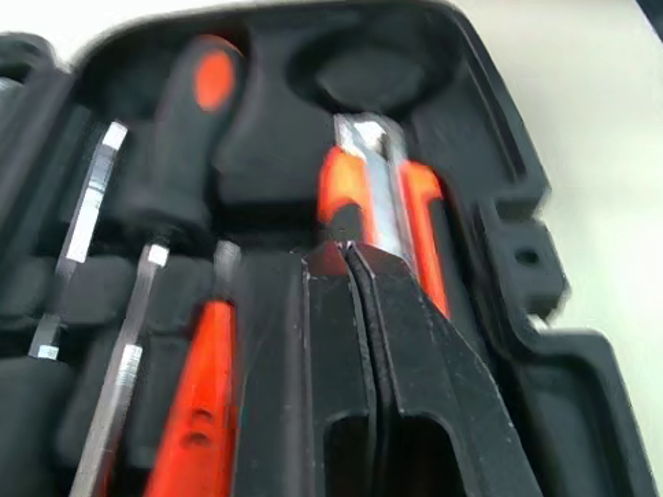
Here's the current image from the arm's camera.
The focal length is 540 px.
**the camera and the slim orange screwdriver at (195, 425) less than 2.5 in apart?**
No.

**the depth at point (571, 455)?**
The depth is 3.8 in.

**which one is more distant point (162, 56) or point (276, 166)**
I think point (162, 56).

